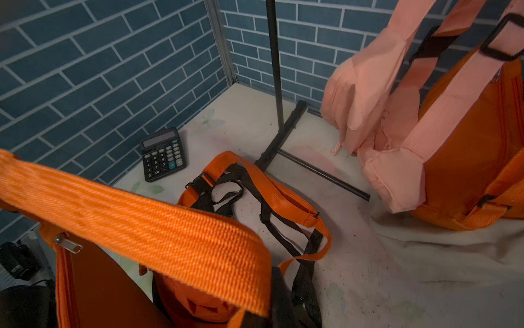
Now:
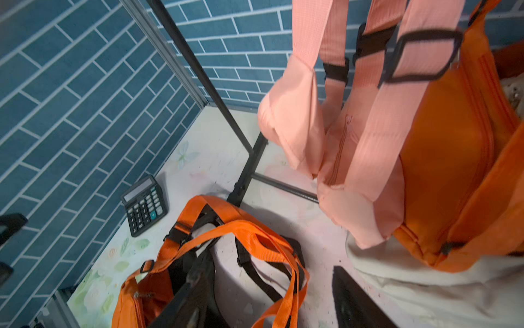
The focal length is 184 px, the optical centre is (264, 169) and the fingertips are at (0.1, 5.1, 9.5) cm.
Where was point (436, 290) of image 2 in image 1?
[455, 248]
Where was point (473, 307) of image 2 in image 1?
[488, 257]
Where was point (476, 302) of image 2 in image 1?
[490, 255]
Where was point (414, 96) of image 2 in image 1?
[491, 70]
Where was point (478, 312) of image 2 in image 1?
[493, 261]
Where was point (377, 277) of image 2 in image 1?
[398, 240]
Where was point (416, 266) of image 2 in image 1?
[437, 231]
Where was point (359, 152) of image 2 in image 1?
[430, 113]
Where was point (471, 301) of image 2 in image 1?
[487, 253]
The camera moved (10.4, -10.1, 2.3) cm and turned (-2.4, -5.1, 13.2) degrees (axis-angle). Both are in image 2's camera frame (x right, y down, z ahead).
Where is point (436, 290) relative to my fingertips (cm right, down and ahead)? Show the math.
Same point in image 1: (455, 248)
Lens distortion: small
Without the rotation = (455, 248) rotated by (2.4, 5.1, -13.2) degrees = (504, 195)
Shift in y = 195 − 290 = -95 px
Pixels from centre = 195 − 169 = 26 px
Depth = (focal length × move down − pixels from centre × move ahead) / shift = (184 × (-10.1) − 26 × 2.3) / (-95) = (-1858.4 − 59.8) / (-95) = -1918.2 / (-95) = 20.2 cm
Right of the camera ≈ 18.9 cm
Down from the camera ≈ 12.3 cm
From the fingertips = (right, down, depth) − fingertips = (18.9, 12.3, 20.2) − (0.1, 5.1, 9.5) = (18.8, 7.2, 10.7) cm
If I closed now, would that point be between the fingertips? no
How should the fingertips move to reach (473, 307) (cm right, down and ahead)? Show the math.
Same point in image 1: (488, 257)
Lens distortion: small
Without the rotation = (488, 257) rotated by (2.4, 5.1, -13.2) degrees = (546, 197)
Shift in y = 197 − 307 = -110 px
Pixels from centre = 197 − 169 = 28 px
Depth = (focal length × move down − pixels from centre × move ahead) / shift = (184 × (-10.1) − 28 × 2.3) / (-110) = (-1858.4 − 64.4) / (-110) = -1922.8 / (-110) = 17.5 cm
Right of the camera ≈ 19.9 cm
Down from the camera ≈ 12.2 cm
From the fingertips = (right, down, depth) − fingertips = (19.9, 12.2, 17.5) − (0.1, 5.1, 9.5) = (19.8, 7.1, 8.0) cm
If I closed now, would that point be between the fingertips? no
